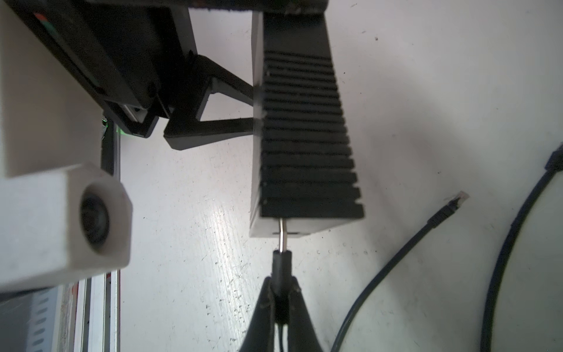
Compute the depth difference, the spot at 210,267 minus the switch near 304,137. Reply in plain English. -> The camera's distance to the spot at 210,267 is greater than its distance to the switch near 304,137 by 18.1 centimeters.
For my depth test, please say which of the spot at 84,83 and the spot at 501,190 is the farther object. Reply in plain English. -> From the camera's viewpoint, the farther of the spot at 84,83 and the spot at 501,190 is the spot at 501,190.
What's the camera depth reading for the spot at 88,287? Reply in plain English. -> The estimated depth of the spot at 88,287 from the camera is 25.9 centimeters.
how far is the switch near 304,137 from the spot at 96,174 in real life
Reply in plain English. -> A string stretched from the spot at 96,174 to the switch near 304,137 would measure 6.8 centimeters.
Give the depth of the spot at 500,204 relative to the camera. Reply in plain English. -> From the lens, the spot at 500,204 is about 19.8 centimeters away.
